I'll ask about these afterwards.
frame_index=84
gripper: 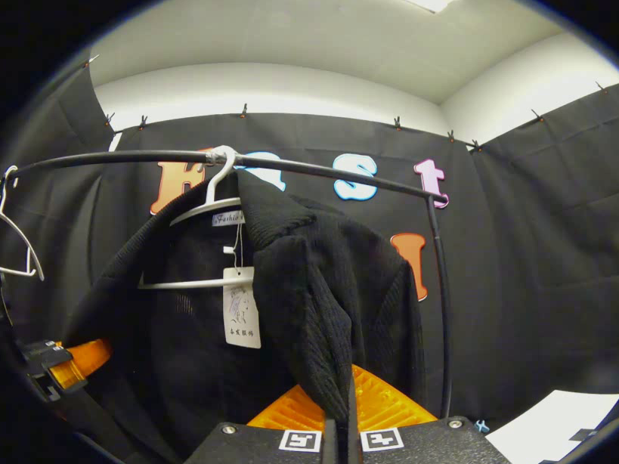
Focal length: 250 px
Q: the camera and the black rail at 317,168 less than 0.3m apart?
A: no
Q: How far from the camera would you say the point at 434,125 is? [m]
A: In this image, the depth of the point at 434,125 is roughly 1.855m.
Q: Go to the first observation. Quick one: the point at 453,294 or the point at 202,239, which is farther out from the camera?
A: Ranking the point at 202,239 and the point at 453,294 by depth, the farther comes out as the point at 453,294.
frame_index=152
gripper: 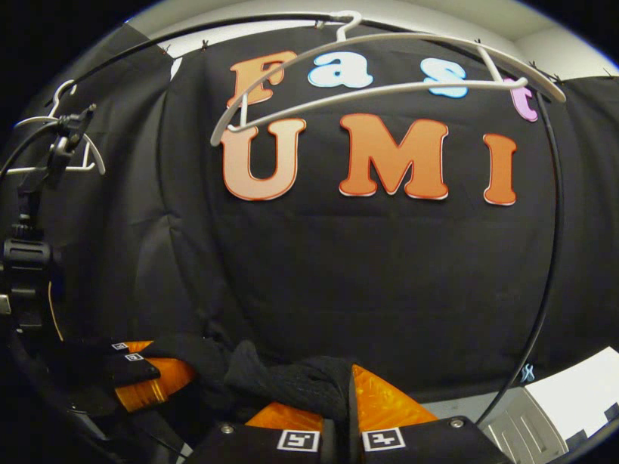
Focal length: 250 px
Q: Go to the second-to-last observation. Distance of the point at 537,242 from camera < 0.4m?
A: no
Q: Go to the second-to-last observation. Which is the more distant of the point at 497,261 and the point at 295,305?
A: From the camera's viewpoint, the farther of the point at 497,261 and the point at 295,305 is the point at 497,261.
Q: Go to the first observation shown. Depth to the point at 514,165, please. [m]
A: The point at 514,165 sits 0.953m from the camera.
